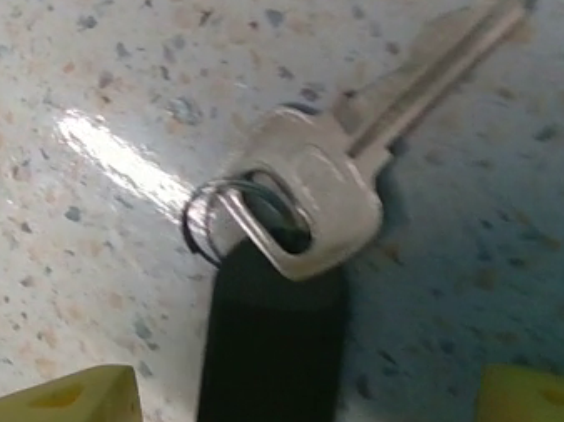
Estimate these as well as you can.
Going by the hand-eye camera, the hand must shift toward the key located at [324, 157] up.
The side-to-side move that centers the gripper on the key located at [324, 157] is 0.3 cm to the right.
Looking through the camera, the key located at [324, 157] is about 9.7 cm away.
